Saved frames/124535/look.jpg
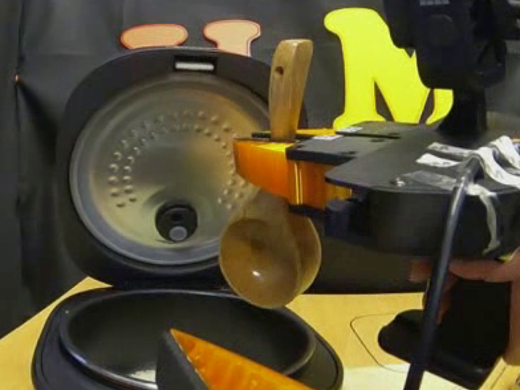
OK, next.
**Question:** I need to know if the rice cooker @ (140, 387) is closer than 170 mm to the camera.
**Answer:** no

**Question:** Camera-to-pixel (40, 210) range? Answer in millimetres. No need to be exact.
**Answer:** In this image, the depth of pixel (40, 210) is roughly 846 mm.

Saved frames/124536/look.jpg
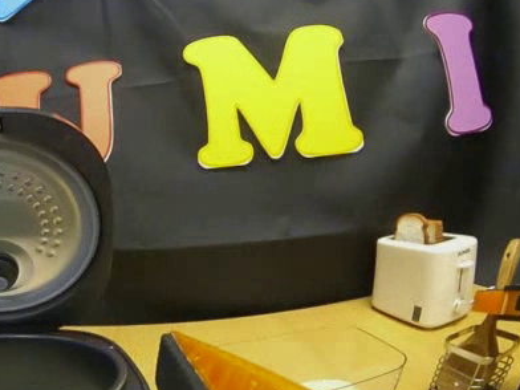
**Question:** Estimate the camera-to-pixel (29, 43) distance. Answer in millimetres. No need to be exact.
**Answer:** The distance between the lens and pixel (29, 43) is 769 mm.

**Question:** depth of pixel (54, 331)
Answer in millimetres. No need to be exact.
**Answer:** In this image, the depth of pixel (54, 331) is roughly 345 mm.

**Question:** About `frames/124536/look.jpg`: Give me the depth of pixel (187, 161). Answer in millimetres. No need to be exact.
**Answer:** Looking through the camera, pixel (187, 161) is about 780 mm away.

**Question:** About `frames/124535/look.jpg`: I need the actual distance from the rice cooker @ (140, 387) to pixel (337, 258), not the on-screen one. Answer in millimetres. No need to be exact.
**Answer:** As the crow flies, the rice cooker @ (140, 387) to pixel (337, 258) is 654 mm.

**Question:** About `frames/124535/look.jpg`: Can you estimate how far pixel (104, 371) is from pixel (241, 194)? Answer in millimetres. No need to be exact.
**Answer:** The real-world distance between pixel (241, 194) and pixel (104, 371) is approximately 204 mm.

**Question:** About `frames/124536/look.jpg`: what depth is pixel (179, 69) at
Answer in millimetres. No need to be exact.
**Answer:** The z-distance from the camera to pixel (179, 69) is 778 mm.

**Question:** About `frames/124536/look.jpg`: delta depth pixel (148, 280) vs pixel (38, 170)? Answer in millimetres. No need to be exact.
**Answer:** Along the optical axis, pixel (148, 280) is offset behind pixel (38, 170) by 484 mm.

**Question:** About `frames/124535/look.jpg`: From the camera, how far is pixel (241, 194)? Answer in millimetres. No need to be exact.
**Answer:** Measured from the camera, pixel (241, 194) is 369 mm away.

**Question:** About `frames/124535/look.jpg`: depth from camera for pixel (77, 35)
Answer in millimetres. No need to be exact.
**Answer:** From where the picture was taken, pixel (77, 35) is about 838 mm away.

